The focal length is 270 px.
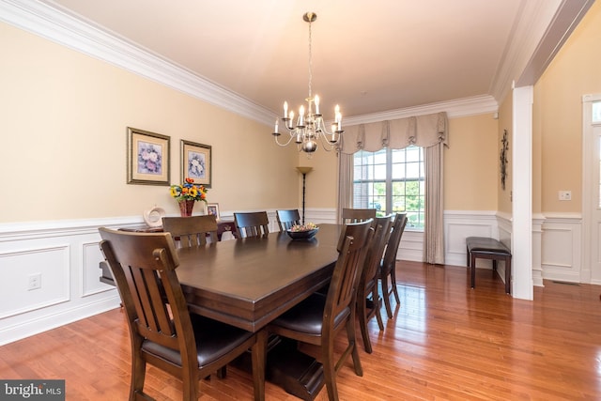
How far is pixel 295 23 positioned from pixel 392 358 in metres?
2.84

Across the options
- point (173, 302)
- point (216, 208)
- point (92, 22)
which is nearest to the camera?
point (173, 302)

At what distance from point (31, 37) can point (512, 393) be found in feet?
14.0

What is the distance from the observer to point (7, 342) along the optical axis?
2.08 m

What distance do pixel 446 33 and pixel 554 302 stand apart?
2.98 meters

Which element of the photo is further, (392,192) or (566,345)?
(392,192)

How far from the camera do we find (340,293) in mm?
1424

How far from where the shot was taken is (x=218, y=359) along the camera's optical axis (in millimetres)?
1165

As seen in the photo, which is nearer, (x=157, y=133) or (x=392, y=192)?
(x=157, y=133)

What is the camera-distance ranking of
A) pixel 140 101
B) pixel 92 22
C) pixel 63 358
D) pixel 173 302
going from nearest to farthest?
pixel 173 302 < pixel 63 358 < pixel 92 22 < pixel 140 101

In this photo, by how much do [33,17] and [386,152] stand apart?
480 centimetres

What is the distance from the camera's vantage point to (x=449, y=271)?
158 inches

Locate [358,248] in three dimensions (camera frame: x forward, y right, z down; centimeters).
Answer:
(143, 31, 26)

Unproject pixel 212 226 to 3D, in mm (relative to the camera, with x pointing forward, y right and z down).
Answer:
(2277, -744, 223)

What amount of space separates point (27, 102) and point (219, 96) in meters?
2.10

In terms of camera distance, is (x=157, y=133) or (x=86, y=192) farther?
(x=157, y=133)

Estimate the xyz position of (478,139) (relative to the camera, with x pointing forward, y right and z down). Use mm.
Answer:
(4312, 2855, -979)

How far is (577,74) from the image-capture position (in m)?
3.47

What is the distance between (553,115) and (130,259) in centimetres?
497

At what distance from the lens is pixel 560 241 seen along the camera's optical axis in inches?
140

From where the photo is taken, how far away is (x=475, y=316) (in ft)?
8.28

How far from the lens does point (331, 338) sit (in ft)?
4.51

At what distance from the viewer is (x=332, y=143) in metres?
2.78
